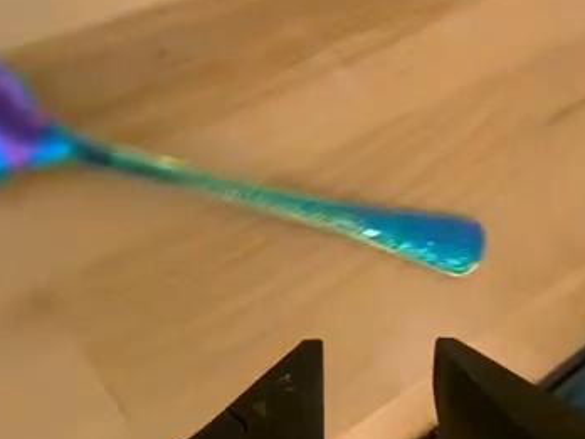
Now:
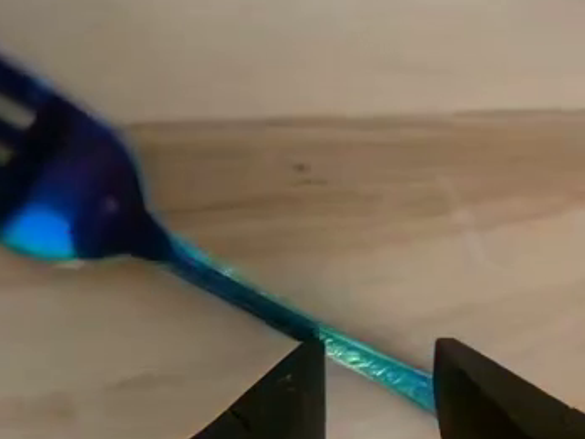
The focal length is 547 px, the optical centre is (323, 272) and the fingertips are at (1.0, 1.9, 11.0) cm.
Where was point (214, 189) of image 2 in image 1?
[96, 90]
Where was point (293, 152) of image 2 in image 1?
[153, 40]
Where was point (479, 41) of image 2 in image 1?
out of view
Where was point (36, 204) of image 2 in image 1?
out of view
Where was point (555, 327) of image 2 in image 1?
[460, 138]
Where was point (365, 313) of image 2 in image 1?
[274, 162]
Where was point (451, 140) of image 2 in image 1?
out of view
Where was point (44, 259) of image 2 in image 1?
out of view
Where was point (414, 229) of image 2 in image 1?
[284, 80]
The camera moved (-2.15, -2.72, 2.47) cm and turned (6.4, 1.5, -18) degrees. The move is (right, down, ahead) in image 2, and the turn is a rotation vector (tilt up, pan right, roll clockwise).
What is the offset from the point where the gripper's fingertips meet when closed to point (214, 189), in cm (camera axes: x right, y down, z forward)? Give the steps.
In image 1: (96, 90)
Lens distortion: small
With the camera's turn undone = (96, 90) rotated by (-6.4, -1.5, 18) degrees = (144, 92)
Parallax in y = 92 − 189 = -97 px
Pixels from centre = 92 − 272 = -180 px
Depth = (focal length × move down − pixels from centre × move ahead) ÷ parallax = (547 × (-2.72) − (-180) × 2.47) ÷ (-97) = (-1487.84 − (-444.6)) ÷ (-97) = -1043.24 ÷ (-97) = 10.8 cm
Right of the camera = (x − centre x) × depth ÷ focal length = (214 − 323) × 10.8 ÷ 547 = -2.2 cm
Down from the camera = (y − centre y) × depth ÷ focal length = (189 − 272) × 10.8 ÷ 547 = -1.6 cm
From the fingertips = (right, down, depth) − fingertips = (-2.2, -1.6, 10.8) − (1.0, 1.9, 11.0) = (-3.2, -3.5, -0.2) cm
Between the fingers? no
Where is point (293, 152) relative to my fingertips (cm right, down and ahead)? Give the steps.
In image 1: (153, 40)
Lens distortion: small
With the camera's turn undone = (153, 40) rotated by (-6.4, -1.5, 18) degrees = (213, 66)
Parallax in y = 66 − 152 = -86 px
Pixels from centre = 66 − 272 = -206 px
Depth = (focal length × move down − pixels from centre × move ahead) ÷ parallax = (547 × (-2.72) − (-206) × 2.47) ÷ (-86) = (-1487.84 − (-508.82)) ÷ (-86) = -979.02 ÷ (-86) = 11.4 cm
Right of the camera = (x − centre x) × depth ÷ focal length = (293 − 323) × 11.4 ÷ 547 = -0.6 cm
Down from the camera = (y − centre y) × depth ÷ focal length = (152 − 272) × 11.4 ÷ 547 = -2.5 cm
From the fingertips = (right, down, depth) − fingertips = (-0.6, -2.5, 11.4) − (1.0, 1.9, 11.0) = (-1.6, -4.4, 0.4) cm
Between the fingers? no
